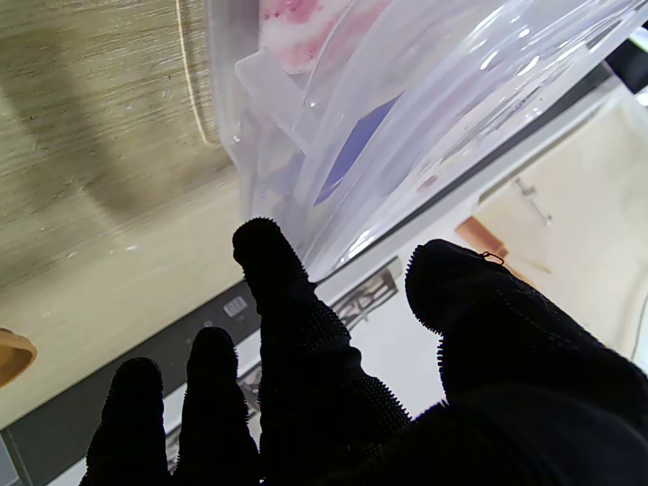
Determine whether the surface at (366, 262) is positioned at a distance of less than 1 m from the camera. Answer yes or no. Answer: Yes.
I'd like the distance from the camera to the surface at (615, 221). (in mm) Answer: 740 mm.
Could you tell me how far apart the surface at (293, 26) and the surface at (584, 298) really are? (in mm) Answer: 745 mm.
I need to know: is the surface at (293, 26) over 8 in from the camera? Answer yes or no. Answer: No.
